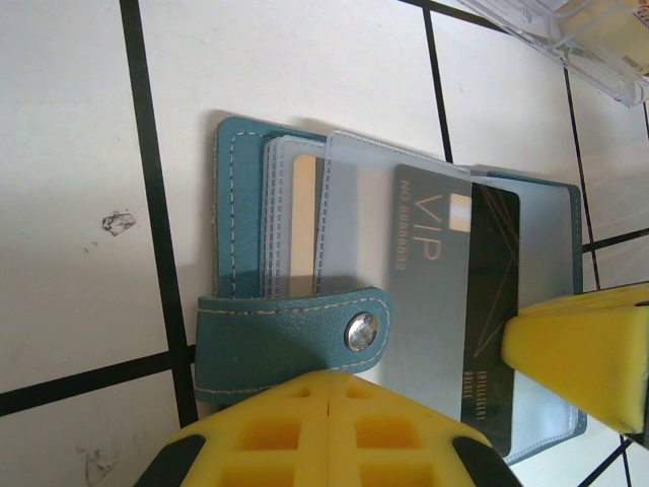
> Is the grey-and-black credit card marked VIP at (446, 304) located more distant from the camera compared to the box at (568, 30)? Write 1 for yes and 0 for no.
0
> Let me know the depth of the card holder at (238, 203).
Around 9 centimetres.
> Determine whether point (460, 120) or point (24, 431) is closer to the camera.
That's point (24, 431).
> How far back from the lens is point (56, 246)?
It's about 8 centimetres away.
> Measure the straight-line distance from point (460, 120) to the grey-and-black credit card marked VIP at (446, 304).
~7 centimetres
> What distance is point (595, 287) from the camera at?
Looks like 19 centimetres.
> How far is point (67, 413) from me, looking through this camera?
It's roughly 7 centimetres from the lens.
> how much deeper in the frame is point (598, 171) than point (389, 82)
It's 8 centimetres farther away.
